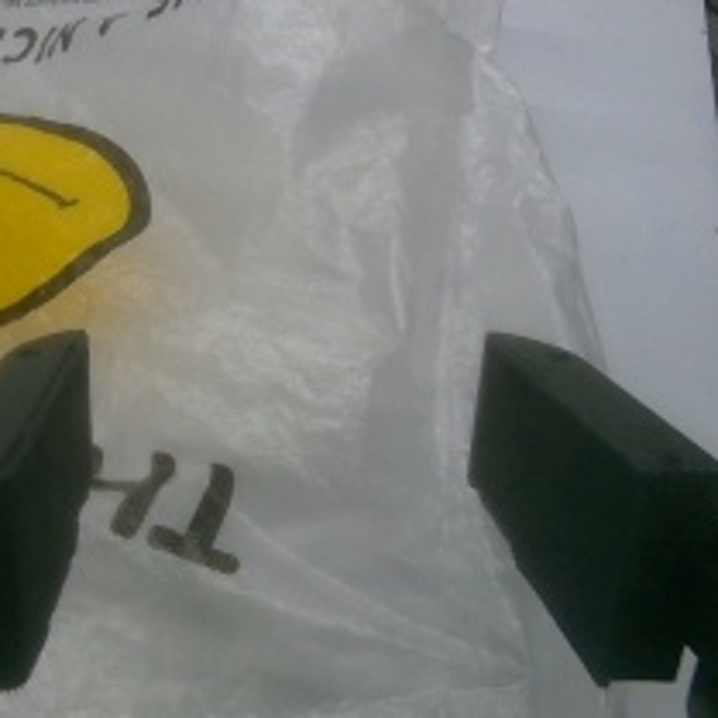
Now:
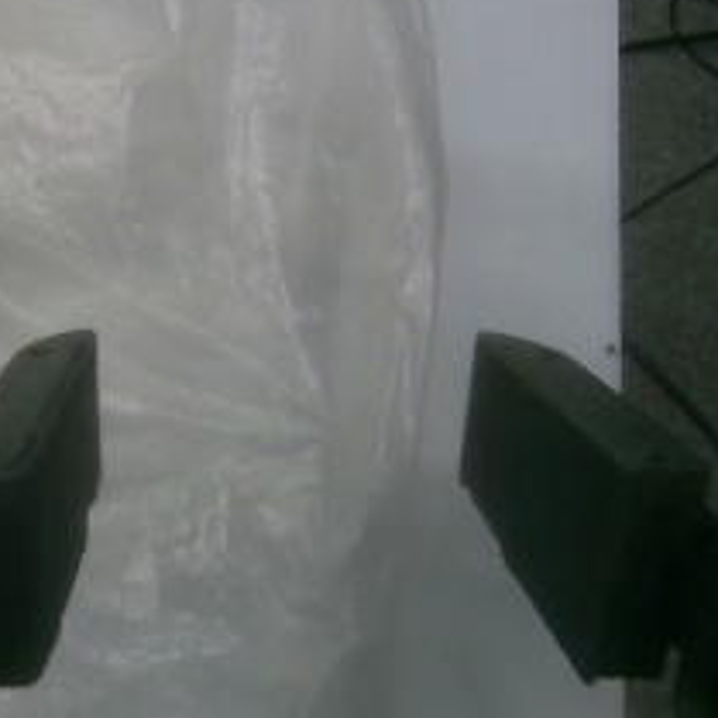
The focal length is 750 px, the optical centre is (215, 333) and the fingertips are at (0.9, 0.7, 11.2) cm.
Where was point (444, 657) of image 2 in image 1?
out of view
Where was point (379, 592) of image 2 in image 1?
out of view
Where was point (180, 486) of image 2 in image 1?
[402, 704]
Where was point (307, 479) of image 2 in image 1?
[515, 710]
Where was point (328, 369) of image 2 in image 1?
[527, 614]
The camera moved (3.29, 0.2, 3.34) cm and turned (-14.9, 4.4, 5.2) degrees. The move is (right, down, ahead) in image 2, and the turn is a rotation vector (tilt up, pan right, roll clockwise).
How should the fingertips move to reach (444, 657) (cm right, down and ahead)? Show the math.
In image 1: out of view, so can't triangulate
Depth ≈ 11.9 cm
Right of the camera = (x − centre x) × depth / focal length = (444 − 215) × 11.9 / 750 = 3.6 cm
Down from the camera = (y − centre y) × depth / focal length = (657 − 333) × 11.9 / 750 = 5.1 cm
Offset = (right, down, depth) − fingertips = (3.6, 5.1, 11.9) − (0.9, 0.7, 11.2) = (2.7, 4.4, 0.7) cm
Between the fingers? no
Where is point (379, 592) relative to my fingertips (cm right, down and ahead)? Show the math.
In image 1: out of view, so can't triangulate
Depth ≈ 12.3 cm
Right of the camera = (x − centre x) × depth / focal length = (379 − 215) × 12.3 / 750 = 2.7 cm
Down from the camera = (y − centre y) × depth / focal length = (592 − 333) × 12.3 / 750 = 4.2 cm
Offset = (right, down, depth) − fingertips = (2.7, 4.2, 12.3) − (0.9, 0.7, 11.2) = (1.8, 3.5, 1.1) cm
Between the fingers? no
